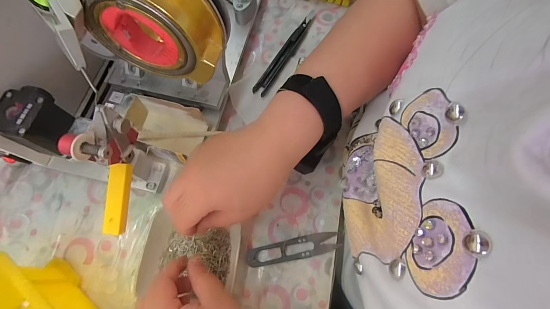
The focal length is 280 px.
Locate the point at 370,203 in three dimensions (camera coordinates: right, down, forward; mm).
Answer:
(87, 44, 251)

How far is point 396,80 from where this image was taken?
0.24 metres

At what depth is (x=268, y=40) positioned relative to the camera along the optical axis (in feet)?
1.29

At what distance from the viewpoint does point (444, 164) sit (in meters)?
0.20

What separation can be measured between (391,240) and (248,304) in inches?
6.49

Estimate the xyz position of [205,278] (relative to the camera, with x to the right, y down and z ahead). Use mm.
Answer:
(-57, 102, 226)

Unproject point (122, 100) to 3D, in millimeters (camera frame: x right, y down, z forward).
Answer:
(-166, -58, 299)

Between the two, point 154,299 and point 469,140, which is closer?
point 469,140

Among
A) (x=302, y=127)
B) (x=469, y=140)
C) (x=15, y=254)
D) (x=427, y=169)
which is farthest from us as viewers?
(x=15, y=254)

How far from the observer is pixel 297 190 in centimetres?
32.7

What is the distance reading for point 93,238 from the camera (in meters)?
0.31

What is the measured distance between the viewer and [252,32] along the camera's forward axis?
0.39 m

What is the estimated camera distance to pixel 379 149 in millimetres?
231

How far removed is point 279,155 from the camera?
0.23m

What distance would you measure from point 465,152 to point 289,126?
12.5cm

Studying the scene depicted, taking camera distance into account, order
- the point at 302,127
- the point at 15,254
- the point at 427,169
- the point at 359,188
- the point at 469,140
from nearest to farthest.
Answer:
the point at 469,140
the point at 427,169
the point at 302,127
the point at 359,188
the point at 15,254

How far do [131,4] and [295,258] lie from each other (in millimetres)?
267

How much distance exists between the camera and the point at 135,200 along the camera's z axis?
319 millimetres

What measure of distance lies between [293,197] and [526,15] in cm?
24.4

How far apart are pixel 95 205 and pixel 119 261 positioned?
0.07 m

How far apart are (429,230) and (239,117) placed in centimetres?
24.8

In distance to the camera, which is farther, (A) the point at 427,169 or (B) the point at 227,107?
(B) the point at 227,107

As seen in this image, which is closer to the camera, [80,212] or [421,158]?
[421,158]
